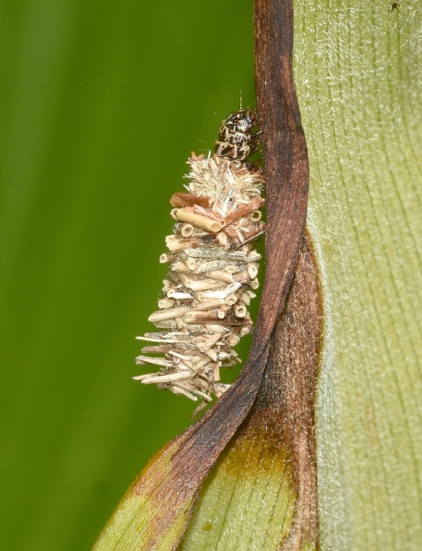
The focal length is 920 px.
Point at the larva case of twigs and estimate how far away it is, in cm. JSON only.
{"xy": [208, 266], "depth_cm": 7.6}
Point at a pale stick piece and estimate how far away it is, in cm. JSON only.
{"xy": [213, 319], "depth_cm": 7.6}
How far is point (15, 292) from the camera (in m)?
0.092
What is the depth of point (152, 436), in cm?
9.5
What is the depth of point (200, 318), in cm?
7.6
